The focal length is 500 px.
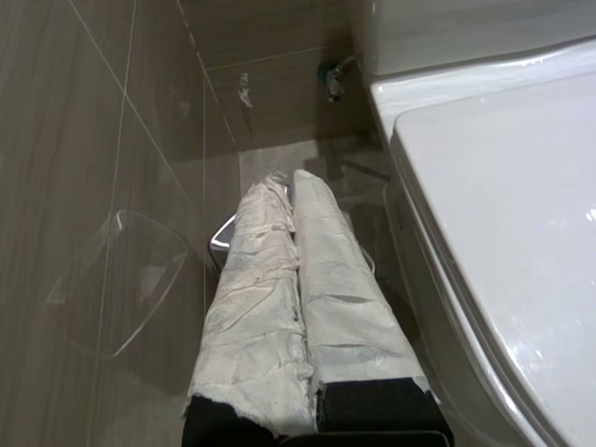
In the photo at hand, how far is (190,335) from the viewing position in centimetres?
61.4

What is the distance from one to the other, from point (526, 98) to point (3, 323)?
56.6cm

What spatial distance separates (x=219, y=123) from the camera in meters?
0.99

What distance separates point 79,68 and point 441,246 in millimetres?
391

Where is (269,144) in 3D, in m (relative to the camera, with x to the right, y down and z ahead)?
(-0.067, -0.179, 1.130)

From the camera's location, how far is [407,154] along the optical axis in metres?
0.57

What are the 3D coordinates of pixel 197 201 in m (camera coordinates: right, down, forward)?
(-0.155, -0.034, 0.746)

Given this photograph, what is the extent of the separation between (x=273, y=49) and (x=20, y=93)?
0.65 meters

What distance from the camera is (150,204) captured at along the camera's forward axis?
1.769 feet

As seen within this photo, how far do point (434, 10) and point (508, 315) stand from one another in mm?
330

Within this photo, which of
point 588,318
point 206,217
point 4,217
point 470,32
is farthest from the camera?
point 206,217

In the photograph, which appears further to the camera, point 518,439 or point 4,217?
point 518,439

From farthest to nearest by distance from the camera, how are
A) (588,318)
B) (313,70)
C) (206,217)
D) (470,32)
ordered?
(313,70) → (206,217) → (470,32) → (588,318)

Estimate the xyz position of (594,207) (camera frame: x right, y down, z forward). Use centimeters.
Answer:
(28.1, -1.5, 50.8)

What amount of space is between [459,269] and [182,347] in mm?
318

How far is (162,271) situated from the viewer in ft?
1.79

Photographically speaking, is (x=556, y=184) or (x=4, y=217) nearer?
(x=4, y=217)

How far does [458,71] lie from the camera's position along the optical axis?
638 mm

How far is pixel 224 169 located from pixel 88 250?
60.3cm

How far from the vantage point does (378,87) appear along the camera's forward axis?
65.1 cm

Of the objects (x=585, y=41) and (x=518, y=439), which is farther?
(x=585, y=41)

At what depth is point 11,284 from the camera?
281mm

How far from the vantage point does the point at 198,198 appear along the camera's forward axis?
75.0cm
